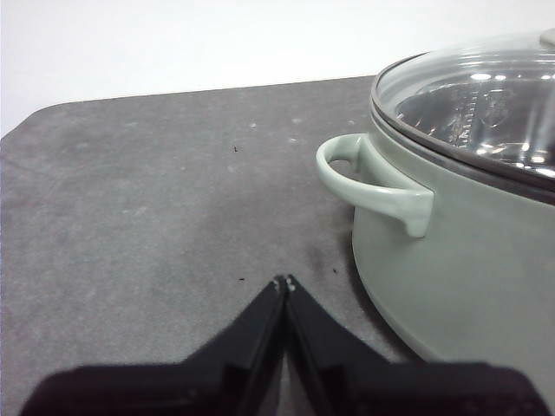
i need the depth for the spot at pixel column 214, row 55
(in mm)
701 mm

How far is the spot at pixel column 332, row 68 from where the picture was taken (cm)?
74.1 cm

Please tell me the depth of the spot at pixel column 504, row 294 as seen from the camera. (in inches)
6.5 in

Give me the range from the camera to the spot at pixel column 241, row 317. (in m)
0.100 m

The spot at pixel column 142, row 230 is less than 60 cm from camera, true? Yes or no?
yes

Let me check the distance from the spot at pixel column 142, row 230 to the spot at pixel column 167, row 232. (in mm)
24 mm

